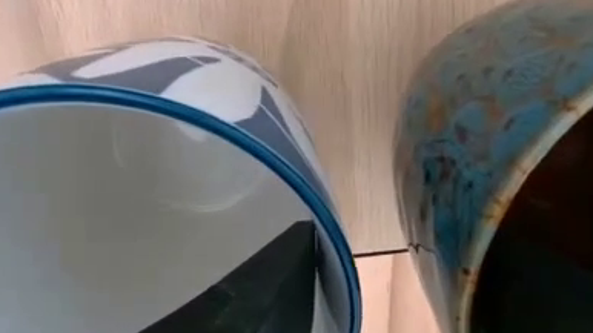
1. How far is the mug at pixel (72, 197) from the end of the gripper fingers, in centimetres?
The gap from the gripper tips to the mug at pixel (72, 197) is around 9.1 centimetres.
